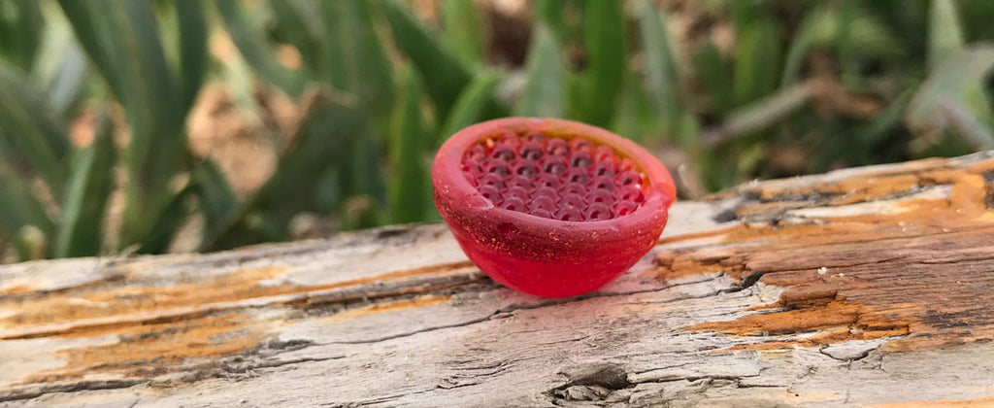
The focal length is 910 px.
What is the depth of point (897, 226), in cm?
12.7
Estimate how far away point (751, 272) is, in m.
0.123
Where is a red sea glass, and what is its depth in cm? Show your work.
Pixel: (550, 203)
Opposite edges: (433, 183), (666, 219)
Size in pixels = sqrt((666 - 433)^2 + (219 - 183)^2) = 236 px
Real size ≈ 3.1 cm
Depth = focal length * real size / size in pixels = 910 * 3.1 / 236 = 12.0 cm
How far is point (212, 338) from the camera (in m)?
0.120
